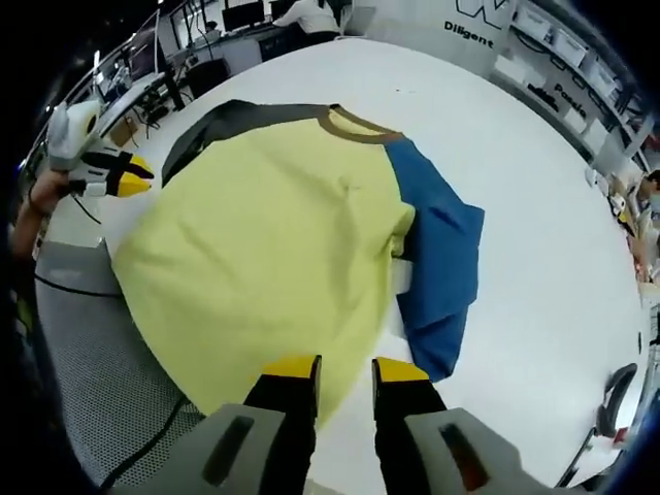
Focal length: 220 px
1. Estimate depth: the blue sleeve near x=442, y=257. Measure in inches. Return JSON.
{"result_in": 6.7}
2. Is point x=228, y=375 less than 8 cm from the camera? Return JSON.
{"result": false}
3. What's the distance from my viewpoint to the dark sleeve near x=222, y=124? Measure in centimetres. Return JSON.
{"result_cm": 27.7}
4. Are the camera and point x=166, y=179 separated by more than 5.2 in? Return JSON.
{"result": true}
